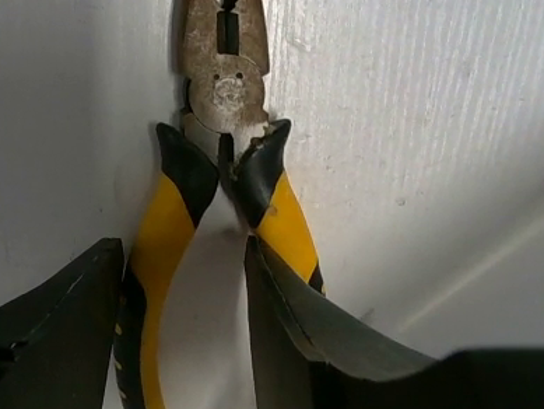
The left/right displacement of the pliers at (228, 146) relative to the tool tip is 12mm to the right.
